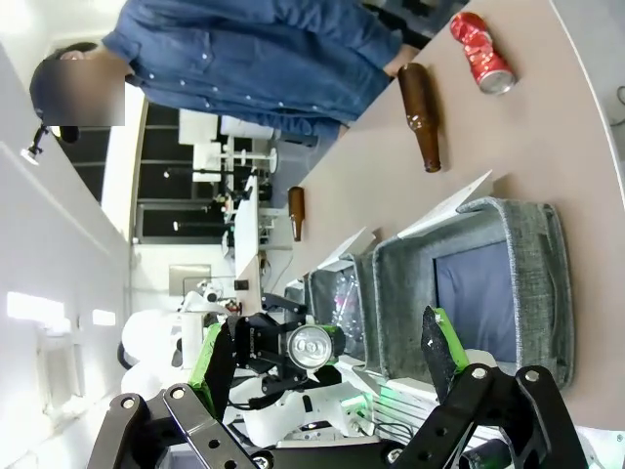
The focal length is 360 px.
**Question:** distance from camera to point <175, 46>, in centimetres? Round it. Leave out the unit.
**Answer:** 70

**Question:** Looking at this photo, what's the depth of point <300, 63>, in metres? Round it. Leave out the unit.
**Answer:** 0.77

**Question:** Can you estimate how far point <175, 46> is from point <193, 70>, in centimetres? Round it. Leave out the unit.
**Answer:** 8

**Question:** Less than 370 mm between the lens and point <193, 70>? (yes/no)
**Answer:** No.

